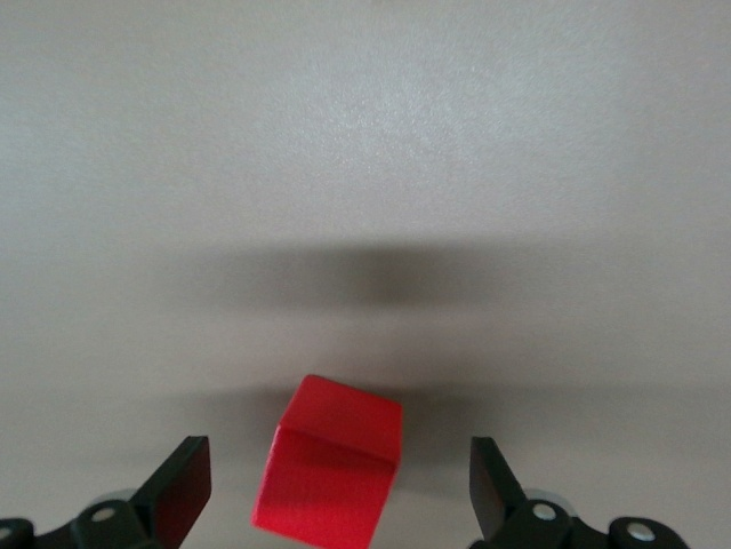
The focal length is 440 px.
What's the planar correction from the current tool axis to the red block at pixel (331, 472)? [cm] Round it. Answer: left 0cm and down 1cm
How far does the red block at pixel (331, 472) lie from the point of view of this shot? [cm] Round it. Answer: roughly 17cm
